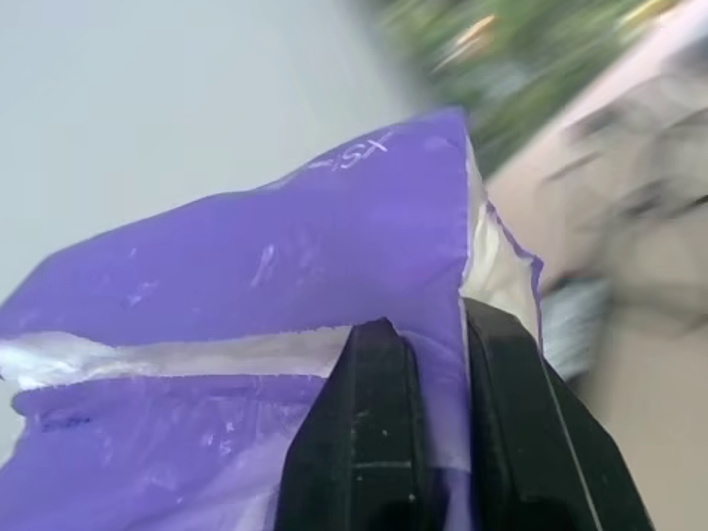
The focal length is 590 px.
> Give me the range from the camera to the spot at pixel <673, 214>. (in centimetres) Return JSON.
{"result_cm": 42.4}
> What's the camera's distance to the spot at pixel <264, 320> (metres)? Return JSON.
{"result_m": 0.116}
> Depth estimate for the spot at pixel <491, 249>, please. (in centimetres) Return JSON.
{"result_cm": 11.1}
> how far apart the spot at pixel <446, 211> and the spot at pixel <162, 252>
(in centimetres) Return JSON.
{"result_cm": 8.0}
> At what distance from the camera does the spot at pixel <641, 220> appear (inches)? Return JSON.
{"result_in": 17.2}
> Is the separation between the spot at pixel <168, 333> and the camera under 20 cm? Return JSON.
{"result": true}
